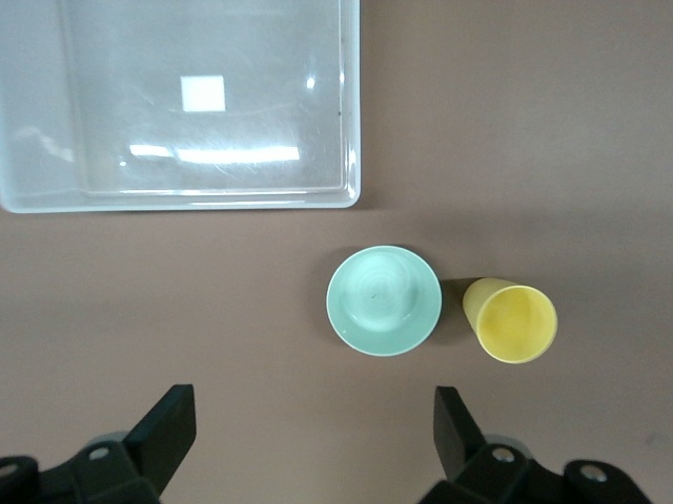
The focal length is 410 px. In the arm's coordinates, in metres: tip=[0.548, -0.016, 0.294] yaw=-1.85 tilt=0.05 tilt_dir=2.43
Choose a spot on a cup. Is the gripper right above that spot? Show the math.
Cup: pixel (510, 319)
Where the gripper would land: (335, 281)
Error right in the picture ≈ 0.192 m
Error up in the picture ≈ -0.048 m
Picture right, in the arm's axes = (cos(yaw), sin(yaw)) = (cos(-1.85), sin(-1.85)) = (-0.276, -0.961)
Picture up, in the arm's axes = (-sin(yaw), cos(yaw)) = (0.961, -0.276)
Move = error right × picture right + error up × picture up = 0.192 × (-0.276, -0.961) + (-0.048) × (0.961, -0.276) = (-0.099, -0.171) m
Goal = tip + move = (0.548, -0.016) + (-0.099, -0.171) = (0.449, -0.187) m
Length of the move = √((-0.099)² + (-0.171)²) = 0.198 m
Lined up (within 0.02 m)? 0.198 ≥ 0.02, so no
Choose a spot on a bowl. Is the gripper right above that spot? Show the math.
Bowl: pixel (385, 300)
Where the gripper would land: (335, 281)
Error right in the picture ≈ 0.056 m
Error up in the picture ≈ -0.029 m
Picture right, in the arm's axes = (cos(yaw), sin(yaw)) = (cos(-1.85), sin(-1.85)) = (-0.276, -0.961)
Picture up, in the arm's axes = (-sin(yaw), cos(yaw)) = (0.961, -0.276)
Move = error right × picture right + error up × picture up = 0.056 × (-0.276, -0.961) + (-0.029) × (0.961, -0.276) = (-0.043, -0.046) m
Goal = tip + move = (0.548, -0.016) + (-0.043, -0.046) = (0.505, -0.062) m
Length of the move = √((-0.043)² + (-0.046)²) = 0.063 m
Lined up (within 0.02 m)? 0.063 ≥ 0.02, so no
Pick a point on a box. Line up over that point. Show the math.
Box: pixel (263, 62)
Where the gripper would land: (335, 281)
Error right in the picture ≈ -0.070 m
Error up in the picture ≈ 0.231 m
Picture right, in the arm's axes = (cos(yaw), sin(yaw)) = (cos(-1.85), sin(-1.85)) = (-0.276, -0.961)
Picture up, in the arm's axes = (-sin(yaw), cos(yaw)) = (0.961, -0.276)
Move = error right × picture right + error up × picture up = -0.070 × (-0.276, -0.961) + 0.231 × (0.961, -0.276) = (0.241, 0.004) m
Goal = tip + move = (0.548, -0.016) + (0.241, 0.004) = (0.789, -0.012) m
Length of the move = √(0.241² + 0.004²) = 0.241 m
Lined up to begin with (within 0.02 m)? 0.241 ≥ 0.02, so no
